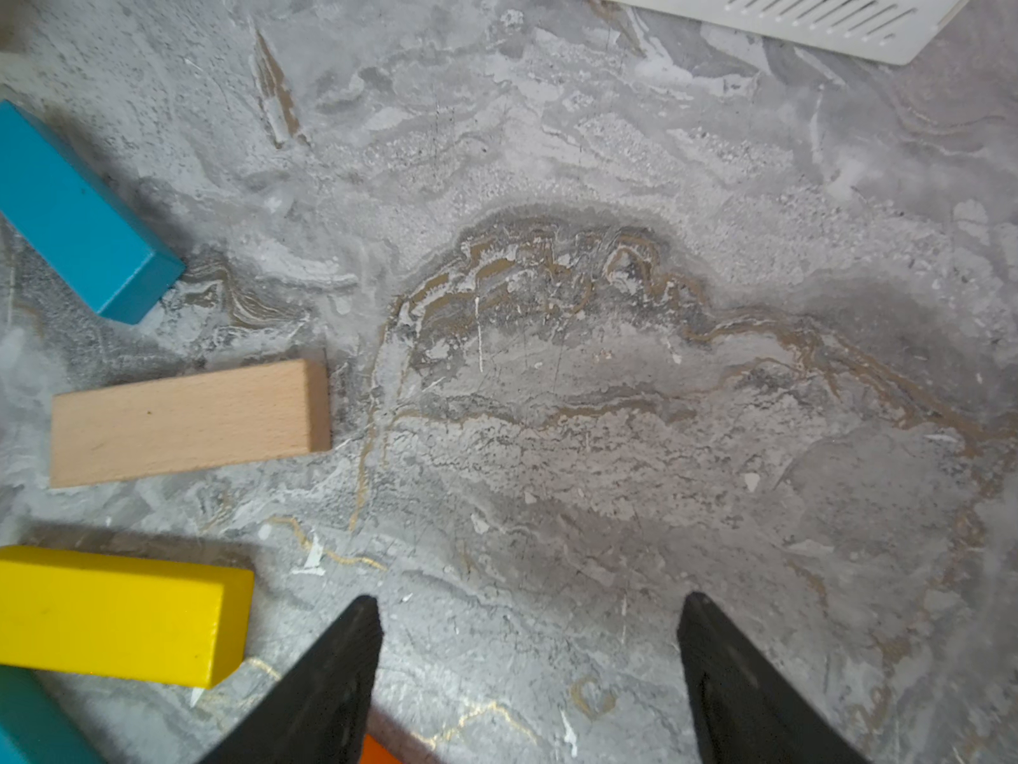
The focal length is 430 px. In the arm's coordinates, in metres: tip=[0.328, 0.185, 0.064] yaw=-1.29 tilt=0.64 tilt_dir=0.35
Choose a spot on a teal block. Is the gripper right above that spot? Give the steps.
Teal block: at (60, 205)
Where the gripper would land: (544, 563)
Gap right in the image ≈ -0.180 m
Gap up in the image ≈ 0.118 m
Image right, in the arm's axes = (cos(yaw), sin(yaw)) = (cos(-1.29), sin(-1.29)) = (0.277, -0.961)
Image up, in the arm's axes = (-sin(yaw), cos(yaw)) = (0.961, 0.277)
Move = gap right × image right + gap up × image up = -0.180 × (0.277, -0.961) + 0.118 × (0.961, 0.277) = (0.064, 0.206) m
Target = tip + move = (0.328, 0.185) + (0.064, 0.206) = (0.392, 0.391) m
Length of the move = √(0.064² + 0.206²) = 0.216 m
Lined up (within 0.02 m)? 0.216 ≥ 0.02, so no
